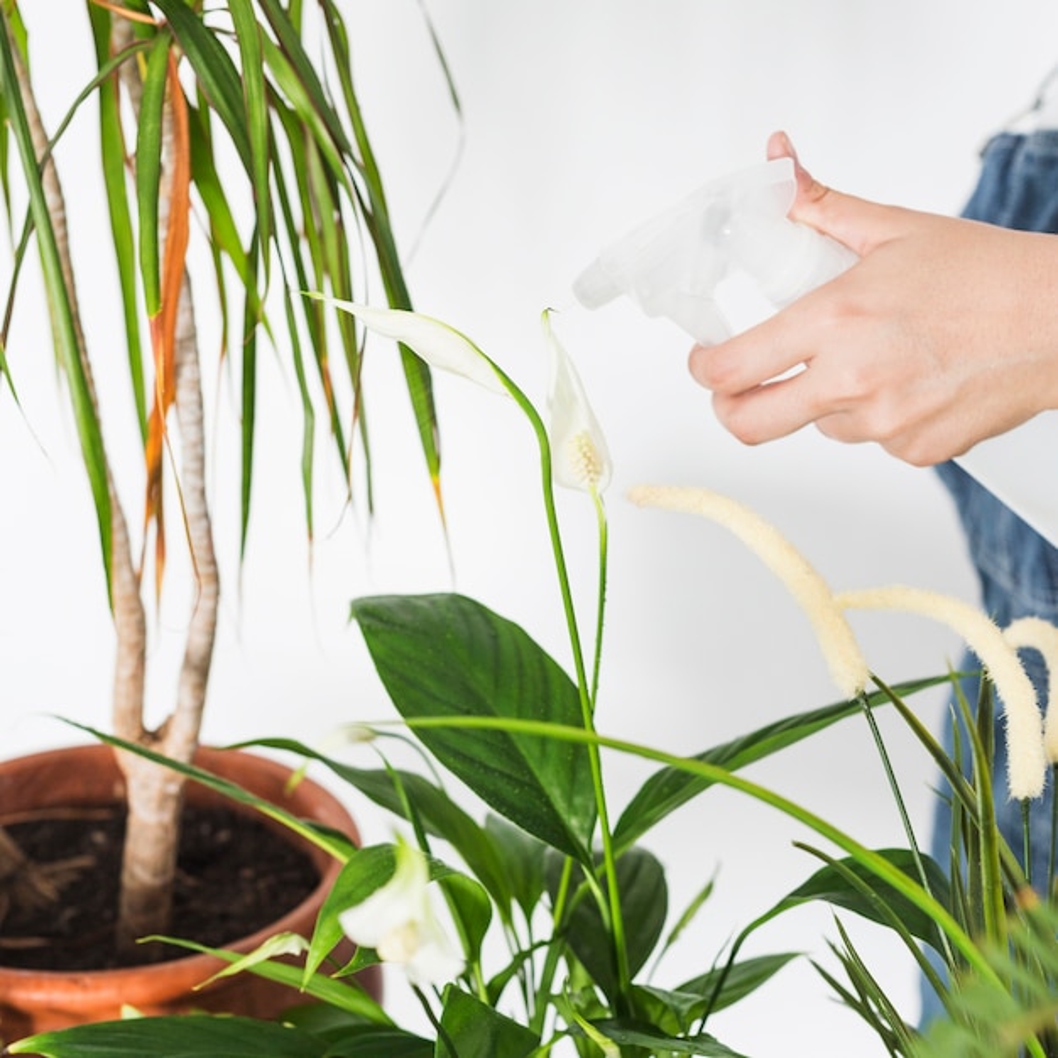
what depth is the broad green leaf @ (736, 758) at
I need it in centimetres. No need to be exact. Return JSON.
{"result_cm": 90}

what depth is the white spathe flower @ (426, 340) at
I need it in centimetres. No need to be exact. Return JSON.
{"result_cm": 73}

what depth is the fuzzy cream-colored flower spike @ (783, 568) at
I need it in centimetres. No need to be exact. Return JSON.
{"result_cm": 74}

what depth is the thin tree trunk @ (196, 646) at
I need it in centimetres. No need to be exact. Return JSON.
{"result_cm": 106}

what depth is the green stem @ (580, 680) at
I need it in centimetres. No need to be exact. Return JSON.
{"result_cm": 79}

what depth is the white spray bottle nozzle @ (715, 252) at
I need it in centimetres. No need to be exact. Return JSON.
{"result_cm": 85}

